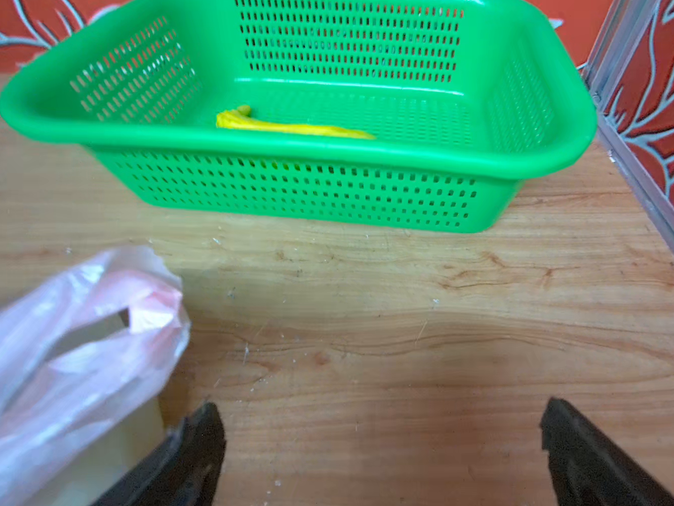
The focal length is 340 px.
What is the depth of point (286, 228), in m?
0.272
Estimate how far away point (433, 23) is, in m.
0.355
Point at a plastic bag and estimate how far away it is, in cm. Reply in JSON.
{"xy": [12, 403], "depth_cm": 8.6}
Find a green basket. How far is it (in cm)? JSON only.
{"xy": [438, 67], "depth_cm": 38.2}
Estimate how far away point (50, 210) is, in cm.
28.4
